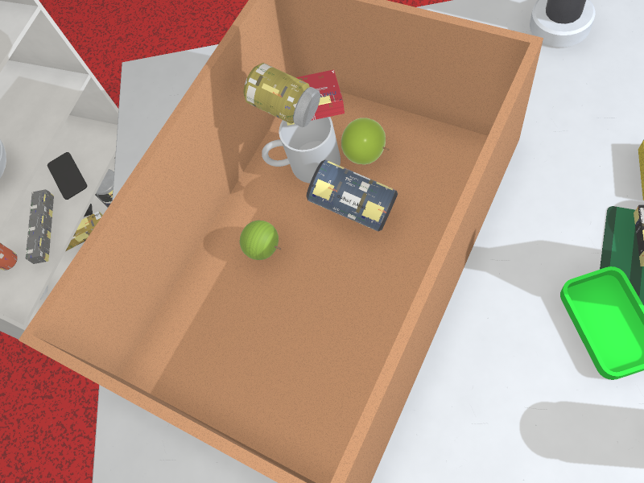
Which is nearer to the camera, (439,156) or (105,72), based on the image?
(439,156)

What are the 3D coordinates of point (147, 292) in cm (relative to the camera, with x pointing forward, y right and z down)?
(86.8, -25.0, 7.3)

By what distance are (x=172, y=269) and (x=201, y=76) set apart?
286mm

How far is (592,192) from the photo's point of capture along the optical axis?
35.05 inches

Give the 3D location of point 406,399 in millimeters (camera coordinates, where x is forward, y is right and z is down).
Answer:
(806, 113, 210)

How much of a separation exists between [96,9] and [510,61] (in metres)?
2.269

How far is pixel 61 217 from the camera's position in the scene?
1584 millimetres

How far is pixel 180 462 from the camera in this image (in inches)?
32.19

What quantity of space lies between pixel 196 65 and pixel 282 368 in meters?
0.598

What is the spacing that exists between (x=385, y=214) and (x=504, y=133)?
8.01 inches

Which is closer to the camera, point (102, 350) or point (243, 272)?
point (102, 350)

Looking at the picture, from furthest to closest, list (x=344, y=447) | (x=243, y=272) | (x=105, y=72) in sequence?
(x=105, y=72), (x=243, y=272), (x=344, y=447)

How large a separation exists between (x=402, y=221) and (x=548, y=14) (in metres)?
0.430

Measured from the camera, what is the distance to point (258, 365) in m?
0.855

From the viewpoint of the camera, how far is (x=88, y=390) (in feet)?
6.045

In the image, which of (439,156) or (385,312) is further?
(439,156)

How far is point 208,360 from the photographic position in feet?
2.853

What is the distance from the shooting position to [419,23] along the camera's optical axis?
810 millimetres

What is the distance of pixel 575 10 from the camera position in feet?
3.151

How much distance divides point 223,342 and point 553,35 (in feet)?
2.355

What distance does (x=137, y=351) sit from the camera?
893 millimetres

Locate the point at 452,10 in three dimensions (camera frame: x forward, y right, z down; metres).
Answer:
(1.080, 0.233, -0.411)

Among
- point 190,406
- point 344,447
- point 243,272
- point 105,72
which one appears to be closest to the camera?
point 344,447
